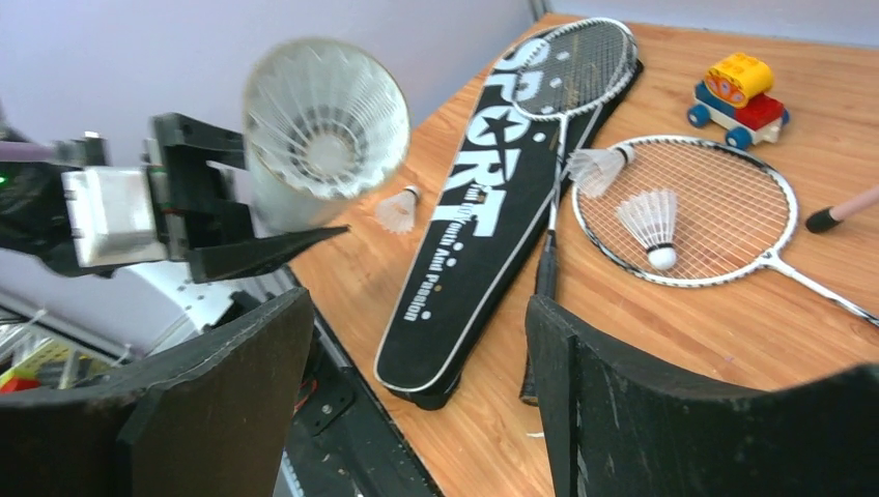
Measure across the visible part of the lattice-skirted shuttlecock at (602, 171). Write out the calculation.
Actual size ≈ 5.2 cm
Edge pixels: (600, 149), (604, 191)
Apparent size = sqrt((604 - 600)^2 + (191 - 149)^2) = 42 px
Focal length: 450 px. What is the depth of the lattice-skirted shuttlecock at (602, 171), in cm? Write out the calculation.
Depth = focal length * actual size / apparent size = 450 * 5.2 / 42 = 55.7 cm
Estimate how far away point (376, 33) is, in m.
0.753
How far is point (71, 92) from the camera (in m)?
0.565
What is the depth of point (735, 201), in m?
0.477
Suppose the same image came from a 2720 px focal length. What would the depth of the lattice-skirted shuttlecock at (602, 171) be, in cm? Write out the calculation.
Depth = focal length * actual size / apparent size = 2720 * 5.2 / 42 = 336.8 cm
